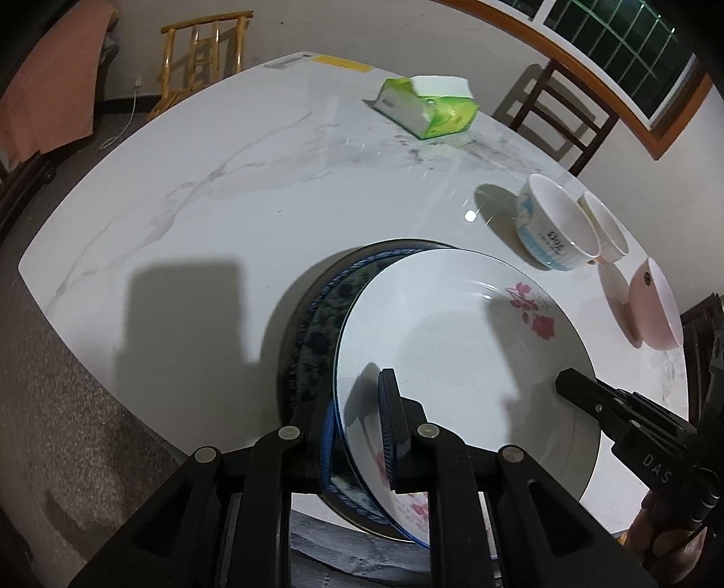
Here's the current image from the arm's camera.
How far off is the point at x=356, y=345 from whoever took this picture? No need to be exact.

0.12 m

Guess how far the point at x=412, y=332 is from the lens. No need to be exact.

0.15 m

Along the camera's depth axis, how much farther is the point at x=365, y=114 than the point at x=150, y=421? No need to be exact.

0.19 m

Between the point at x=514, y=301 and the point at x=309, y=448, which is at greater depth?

the point at x=514, y=301

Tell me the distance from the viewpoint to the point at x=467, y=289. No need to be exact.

0.17 m

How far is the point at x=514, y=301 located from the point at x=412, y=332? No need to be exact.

0.08 m

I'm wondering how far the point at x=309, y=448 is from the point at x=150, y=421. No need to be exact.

0.13 m

